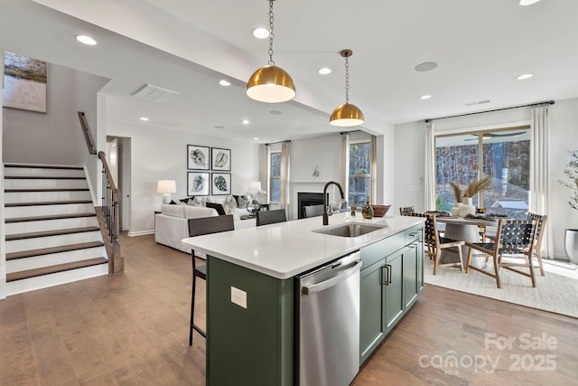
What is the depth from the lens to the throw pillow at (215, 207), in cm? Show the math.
Opposite edges: (206, 202), (225, 214)
Physical size across the line of sight ~ 41.5 cm
Size in the image = sqrt((225 - 206)**2 + (214 - 202)**2) = 22 px
Focal length ~ 270 px
Distance from the camera = focal length * physical size / size in the image = 270 * 41.5 / 22 = 509.3 cm
